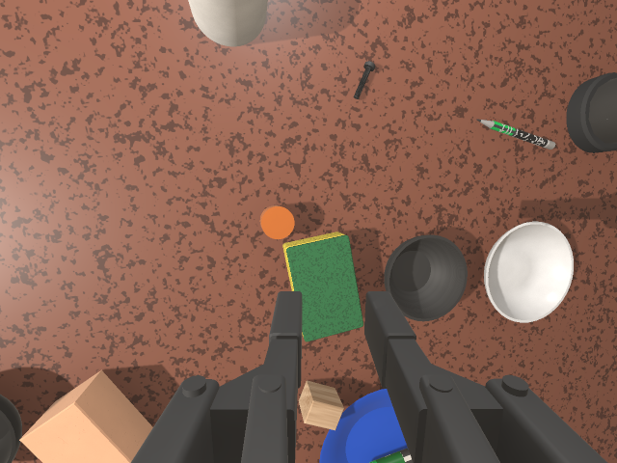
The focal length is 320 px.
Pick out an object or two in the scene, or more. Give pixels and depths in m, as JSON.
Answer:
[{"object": "cylinder", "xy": [277, 222], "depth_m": 0.302}, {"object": "bowl", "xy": [426, 277], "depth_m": 0.368}, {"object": "block", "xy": [320, 405], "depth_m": 0.323}, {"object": "plate", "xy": [364, 432], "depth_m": 0.374}, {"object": "bolt", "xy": [364, 77], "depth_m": 0.325}, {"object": "sponge", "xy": [324, 285], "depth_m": 0.312}]

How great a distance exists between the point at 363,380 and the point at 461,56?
1.251 feet

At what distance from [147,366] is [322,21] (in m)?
0.389

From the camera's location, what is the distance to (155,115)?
0.983 ft

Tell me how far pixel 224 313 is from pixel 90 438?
146 mm

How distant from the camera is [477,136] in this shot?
36.6 centimetres

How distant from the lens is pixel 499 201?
0.380m

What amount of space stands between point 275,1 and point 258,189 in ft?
0.596

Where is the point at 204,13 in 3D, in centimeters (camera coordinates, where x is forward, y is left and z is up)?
(25.8, 8.4, 17.7)

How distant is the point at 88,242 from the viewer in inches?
11.83

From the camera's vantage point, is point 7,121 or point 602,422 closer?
point 7,121

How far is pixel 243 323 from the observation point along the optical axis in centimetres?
33.7

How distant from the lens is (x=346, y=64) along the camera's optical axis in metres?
0.328

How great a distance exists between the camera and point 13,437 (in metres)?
0.274

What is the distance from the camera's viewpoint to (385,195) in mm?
352

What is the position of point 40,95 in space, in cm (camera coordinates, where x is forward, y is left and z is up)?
(28.1, 23.6, 11.9)

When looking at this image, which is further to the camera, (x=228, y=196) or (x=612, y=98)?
(x=612, y=98)

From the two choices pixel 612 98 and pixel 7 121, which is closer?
pixel 7 121
